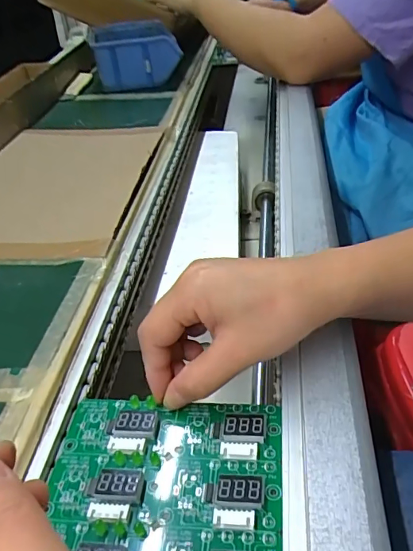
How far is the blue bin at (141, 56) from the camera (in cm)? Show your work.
Edge pixels: (93, 53), (183, 53)
Real size ≈ 15.0 cm
Size in the image = 183 − 93 = 90 px
Focal length ≈ 440 px
Distance from the camera = focal length × real size / size in the image = 440 × 15.0 / 90 = 73.3 cm
